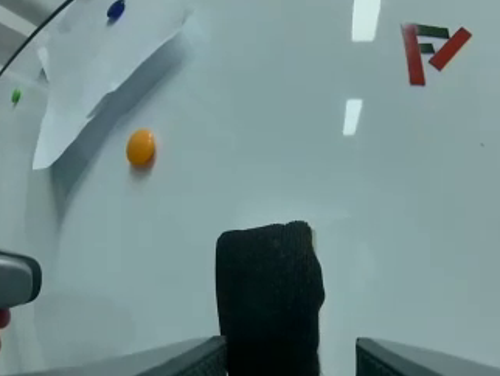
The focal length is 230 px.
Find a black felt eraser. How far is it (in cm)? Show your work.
Pixel: (269, 274)
Endpoints: (219, 320), (317, 320)
Apparent size = 317 - 219 = 98 px
Actual size ≈ 5.0 cm
Distance = focal length · actual size / apparent size = 230 · 5.0 / 98 = 11.7 cm
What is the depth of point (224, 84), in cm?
15.9
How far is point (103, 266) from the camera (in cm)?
18.1
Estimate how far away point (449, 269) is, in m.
0.124
